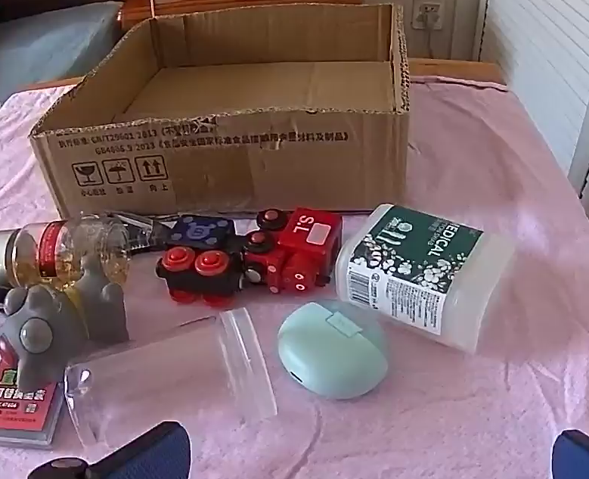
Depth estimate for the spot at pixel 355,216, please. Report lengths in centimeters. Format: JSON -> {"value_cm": 37.2}
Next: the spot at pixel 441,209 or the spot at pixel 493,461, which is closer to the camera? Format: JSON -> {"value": "spot at pixel 493,461"}
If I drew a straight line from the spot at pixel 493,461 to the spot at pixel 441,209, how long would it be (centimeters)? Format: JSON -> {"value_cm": 18.7}
